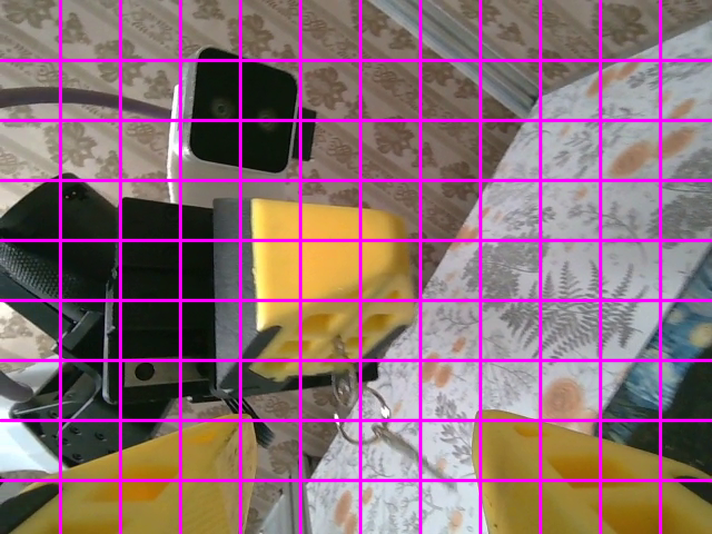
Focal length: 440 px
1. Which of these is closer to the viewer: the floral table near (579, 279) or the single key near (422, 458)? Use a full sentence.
Comparing the floral table near (579, 279) and the single key near (422, 458), the smaller distance from the camera belongs to the floral table.
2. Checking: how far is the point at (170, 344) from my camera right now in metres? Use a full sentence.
The point at (170, 344) has a depth from the camera of 0.150 metres.
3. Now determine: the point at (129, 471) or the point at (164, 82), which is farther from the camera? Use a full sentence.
Looking at the point at (129, 471) and the point at (164, 82), the one further back is the point at (164, 82).
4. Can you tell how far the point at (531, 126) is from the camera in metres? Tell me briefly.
The point at (531, 126) sits 0.639 metres from the camera.
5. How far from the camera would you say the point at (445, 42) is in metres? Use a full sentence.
The point at (445, 42) lies at roughly 0.707 metres from the camera.
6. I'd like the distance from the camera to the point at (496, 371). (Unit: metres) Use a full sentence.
Looking through the camera, the point at (496, 371) is about 0.411 metres away.
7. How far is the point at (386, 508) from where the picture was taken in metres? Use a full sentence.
The point at (386, 508) lies at roughly 0.447 metres from the camera.
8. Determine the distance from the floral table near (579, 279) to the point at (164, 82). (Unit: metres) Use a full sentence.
Between the floral table near (579, 279) and the point at (164, 82), the distance is 0.630 metres.
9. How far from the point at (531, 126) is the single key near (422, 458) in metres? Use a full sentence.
The single key near (422, 458) and the point at (531, 126) sit about 0.488 metres from each other.
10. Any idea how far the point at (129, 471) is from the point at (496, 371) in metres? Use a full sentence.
From the point at (129, 471) to the point at (496, 371) it is 0.385 metres.
